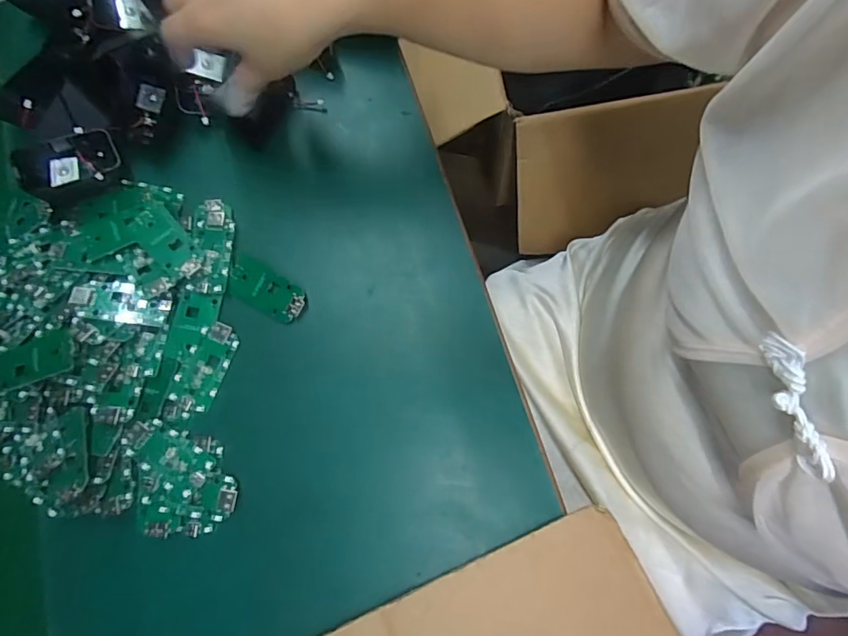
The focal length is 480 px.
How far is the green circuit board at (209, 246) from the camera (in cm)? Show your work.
Endpoints: (209, 199), (209, 294)
Real span ≈ 7.2 cm
Span in the image = 294 − 199 = 95 px
Distance = focal length × real span ÷ span in the image = 480 × 7.2 ÷ 95 = 36.4 cm
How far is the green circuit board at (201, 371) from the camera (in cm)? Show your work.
Endpoints: (197, 330), (197, 410)
Real span ≈ 5.8 cm
Span in the image = 410 − 330 = 80 px
Distance = focal length × real span ÷ span in the image = 480 × 5.8 ÷ 80 = 34.8 cm
